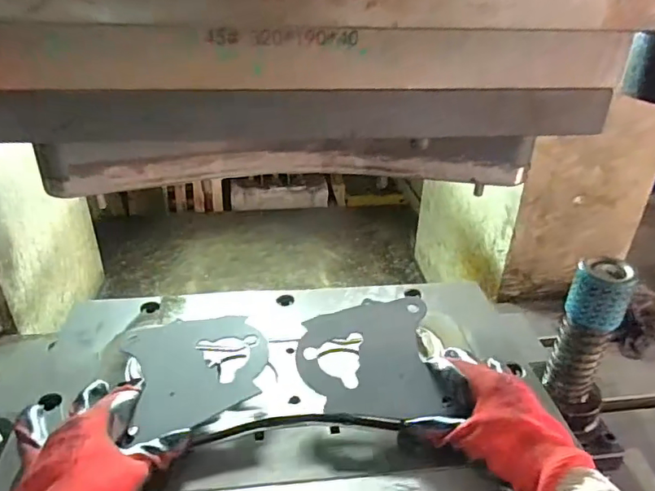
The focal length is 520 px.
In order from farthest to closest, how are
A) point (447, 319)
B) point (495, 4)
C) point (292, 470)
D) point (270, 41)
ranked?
point (447, 319), point (292, 470), point (270, 41), point (495, 4)

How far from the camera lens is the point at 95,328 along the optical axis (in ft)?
1.775

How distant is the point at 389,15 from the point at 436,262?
1297 millimetres

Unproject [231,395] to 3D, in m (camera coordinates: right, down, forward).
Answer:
(-0.084, 0.131, 0.451)

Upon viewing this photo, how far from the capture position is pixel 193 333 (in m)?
0.502

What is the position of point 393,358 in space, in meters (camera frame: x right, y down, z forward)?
(0.060, 0.103, 0.470)

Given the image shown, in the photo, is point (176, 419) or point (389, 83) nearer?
point (389, 83)

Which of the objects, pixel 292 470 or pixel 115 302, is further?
pixel 115 302

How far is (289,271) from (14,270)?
2.639 ft

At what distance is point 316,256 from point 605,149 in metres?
0.975

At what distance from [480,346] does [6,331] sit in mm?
832

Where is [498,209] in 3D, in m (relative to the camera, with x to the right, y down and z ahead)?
(0.344, -0.073, 1.040)

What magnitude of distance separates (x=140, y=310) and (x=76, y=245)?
806 millimetres

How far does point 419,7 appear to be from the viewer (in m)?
0.154

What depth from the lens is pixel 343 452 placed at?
1.384 ft

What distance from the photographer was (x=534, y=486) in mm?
353

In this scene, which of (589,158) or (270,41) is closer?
(270,41)

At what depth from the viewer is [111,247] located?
2095mm

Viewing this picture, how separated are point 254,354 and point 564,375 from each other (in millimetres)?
306

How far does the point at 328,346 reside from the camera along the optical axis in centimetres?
48.1

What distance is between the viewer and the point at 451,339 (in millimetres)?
545

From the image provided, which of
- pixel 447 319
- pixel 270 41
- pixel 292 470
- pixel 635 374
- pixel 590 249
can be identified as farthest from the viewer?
pixel 590 249

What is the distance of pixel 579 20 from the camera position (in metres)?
0.161
